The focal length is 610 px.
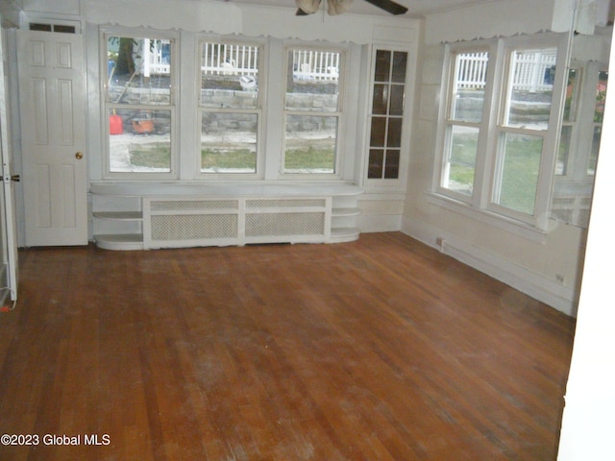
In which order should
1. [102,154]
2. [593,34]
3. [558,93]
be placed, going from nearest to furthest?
1. [593,34]
2. [558,93]
3. [102,154]

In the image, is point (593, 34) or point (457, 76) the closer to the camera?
point (593, 34)

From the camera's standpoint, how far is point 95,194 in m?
6.13

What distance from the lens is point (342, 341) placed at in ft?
13.3

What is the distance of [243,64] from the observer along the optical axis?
22.2 ft

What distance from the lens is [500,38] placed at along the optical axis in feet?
18.4

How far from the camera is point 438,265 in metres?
6.03

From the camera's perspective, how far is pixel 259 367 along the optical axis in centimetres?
359

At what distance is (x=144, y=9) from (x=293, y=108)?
193cm

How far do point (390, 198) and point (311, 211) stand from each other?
4.00 ft

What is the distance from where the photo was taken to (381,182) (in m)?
7.33

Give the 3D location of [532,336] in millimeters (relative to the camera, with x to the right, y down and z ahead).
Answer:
(1576, 743, 4258)

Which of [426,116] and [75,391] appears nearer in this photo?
[75,391]

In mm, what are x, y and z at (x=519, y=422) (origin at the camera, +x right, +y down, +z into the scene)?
(1077, 974, 3094)

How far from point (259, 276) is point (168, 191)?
4.91 ft

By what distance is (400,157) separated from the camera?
289 inches

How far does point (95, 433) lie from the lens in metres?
2.82

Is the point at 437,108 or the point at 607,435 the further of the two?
the point at 437,108

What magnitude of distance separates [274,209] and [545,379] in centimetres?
359

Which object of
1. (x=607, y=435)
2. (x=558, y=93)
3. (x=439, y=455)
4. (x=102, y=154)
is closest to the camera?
(x=607, y=435)

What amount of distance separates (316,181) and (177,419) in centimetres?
463

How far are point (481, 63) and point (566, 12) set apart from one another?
1304 mm

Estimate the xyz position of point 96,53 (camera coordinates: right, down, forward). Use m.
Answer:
(-2.14, -1.80, 6.18)
